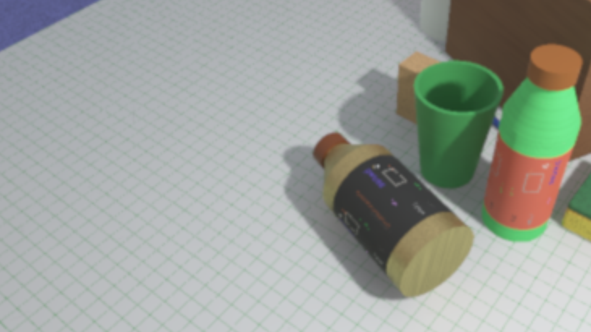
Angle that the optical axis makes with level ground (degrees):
45 degrees
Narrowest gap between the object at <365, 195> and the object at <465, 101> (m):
0.026 m
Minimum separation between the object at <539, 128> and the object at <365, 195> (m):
0.037 m
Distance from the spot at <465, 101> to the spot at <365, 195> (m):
0.132 m
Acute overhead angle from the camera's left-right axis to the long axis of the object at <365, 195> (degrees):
60 degrees
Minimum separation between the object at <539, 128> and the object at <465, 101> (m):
0.013 m
